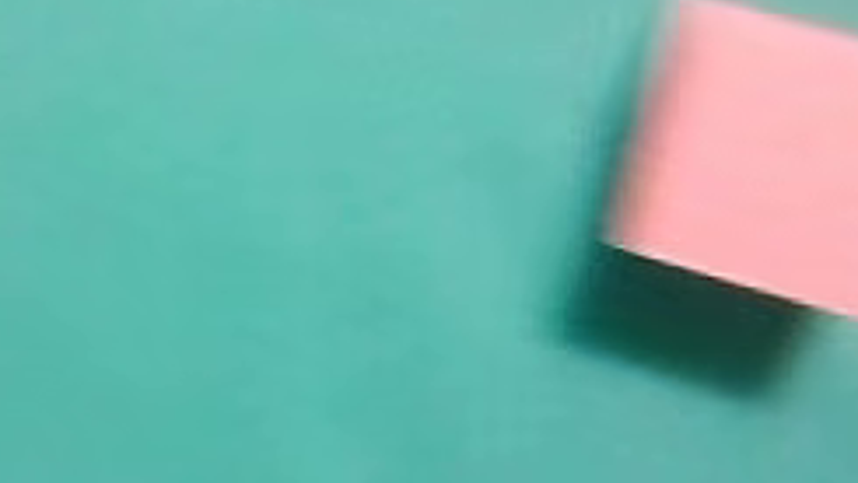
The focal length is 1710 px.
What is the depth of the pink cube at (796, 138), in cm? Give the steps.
True size ≈ 3.0 cm
Endpoints: (752, 285), (829, 30)
Size in pixels = √((829 − 752)² + (285 − 30)²) = 266 px
Distance = focal length × true size / size in pixels = 1710 × 3.0 / 266 = 19.3 cm
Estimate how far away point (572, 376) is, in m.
0.240
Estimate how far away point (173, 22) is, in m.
0.244
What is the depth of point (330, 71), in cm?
24.0
